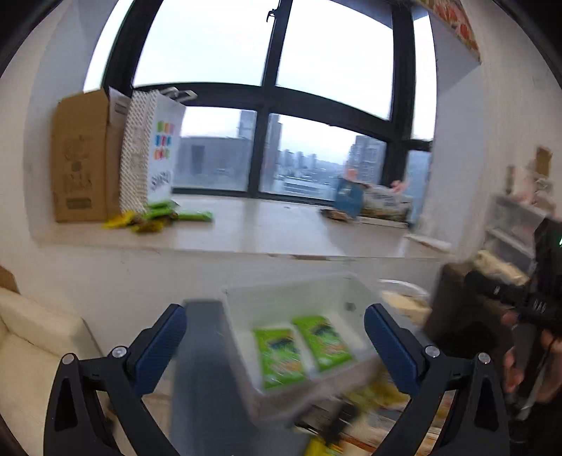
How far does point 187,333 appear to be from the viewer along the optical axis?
38.2 cm

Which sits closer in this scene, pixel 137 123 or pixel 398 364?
pixel 398 364

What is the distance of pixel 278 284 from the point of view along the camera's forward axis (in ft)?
1.293

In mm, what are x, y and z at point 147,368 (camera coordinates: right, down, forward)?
(-51, 49, 63)

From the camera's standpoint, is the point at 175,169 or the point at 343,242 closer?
the point at 343,242

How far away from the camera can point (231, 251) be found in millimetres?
455

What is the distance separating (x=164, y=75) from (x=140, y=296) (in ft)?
3.089

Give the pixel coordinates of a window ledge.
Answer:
(281, 228)

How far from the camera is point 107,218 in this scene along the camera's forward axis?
1.589 ft

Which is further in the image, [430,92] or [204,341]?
[430,92]

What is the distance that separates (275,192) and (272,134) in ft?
0.927

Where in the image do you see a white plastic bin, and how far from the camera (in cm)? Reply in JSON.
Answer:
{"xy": [246, 298], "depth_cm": 37.7}

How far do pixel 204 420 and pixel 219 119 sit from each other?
3.322 feet

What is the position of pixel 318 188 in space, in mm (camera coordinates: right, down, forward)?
(203, -272, 1044)

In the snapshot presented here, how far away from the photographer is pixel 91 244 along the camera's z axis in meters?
0.373

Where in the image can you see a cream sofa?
[32, 337]

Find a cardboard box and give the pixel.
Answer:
(83,158)

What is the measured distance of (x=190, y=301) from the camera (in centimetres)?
47.4

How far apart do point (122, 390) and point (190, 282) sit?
44.0cm

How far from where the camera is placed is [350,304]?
46.6cm

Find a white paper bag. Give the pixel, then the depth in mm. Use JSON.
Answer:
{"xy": [155, 151], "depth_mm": 591}

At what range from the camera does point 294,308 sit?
43.3 cm
